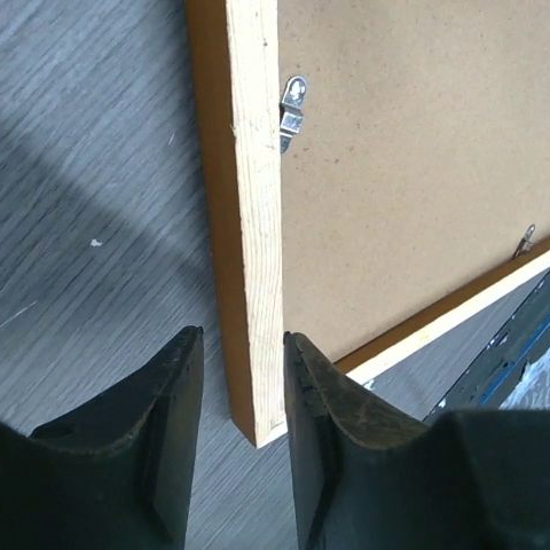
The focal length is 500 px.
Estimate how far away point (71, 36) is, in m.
0.113
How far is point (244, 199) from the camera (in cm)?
14.2
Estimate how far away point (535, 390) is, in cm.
47.0
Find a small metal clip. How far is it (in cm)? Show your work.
Location: (291, 102)
Edge pixels: (287, 146), (295, 76)
Apparent size = sqrt((295 - 287)**2 + (146 - 76)**2) = 70 px
Real size ~ 2.1 cm
Distance from the camera = focal length * real size / apparent size = 500 * 2.1 / 70 = 15.0 cm
